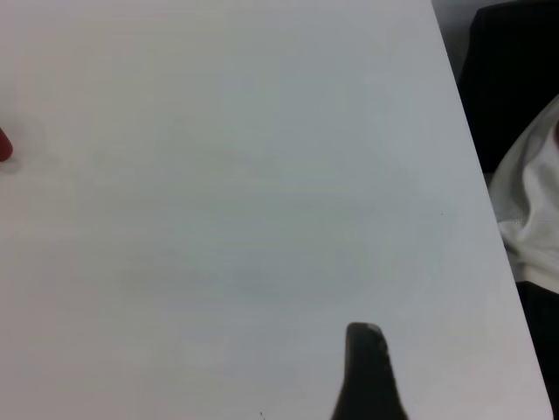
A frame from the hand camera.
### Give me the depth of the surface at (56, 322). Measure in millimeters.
Its depth is about 462 mm.

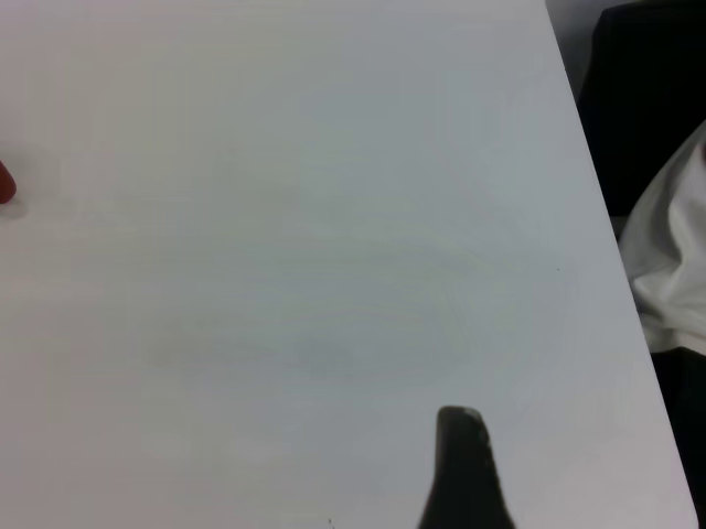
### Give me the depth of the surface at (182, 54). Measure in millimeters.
Its depth is about 635 mm.

